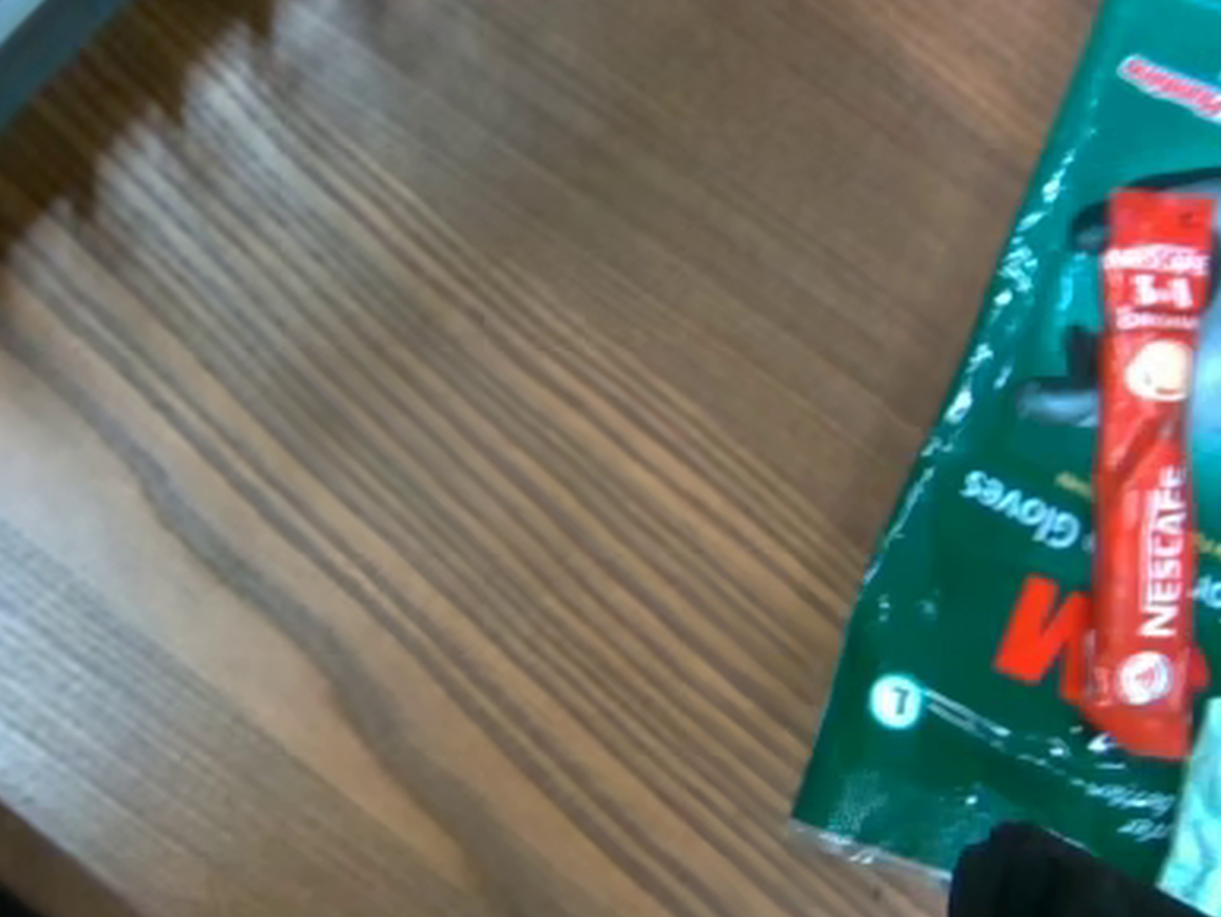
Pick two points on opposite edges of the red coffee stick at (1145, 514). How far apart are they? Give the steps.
True size ≈ 15.4 cm
Endpoints: (1135, 749), (1160, 193)
Size in the image = √((1160 − 1135)² + (749 − 193)²) = 557 px
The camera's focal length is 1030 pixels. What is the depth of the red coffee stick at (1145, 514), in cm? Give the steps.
Depth = focal length × true size ÷ size in the image = 1030 × 15.4 ÷ 557 = 28.5 cm
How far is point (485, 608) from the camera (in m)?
0.298
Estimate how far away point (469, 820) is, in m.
0.296
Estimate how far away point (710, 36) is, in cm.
30.5
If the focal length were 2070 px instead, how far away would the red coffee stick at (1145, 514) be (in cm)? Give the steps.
Depth = focal length × true size ÷ size in the image = 2070 × 15.4 ÷ 557 = 57.2 cm
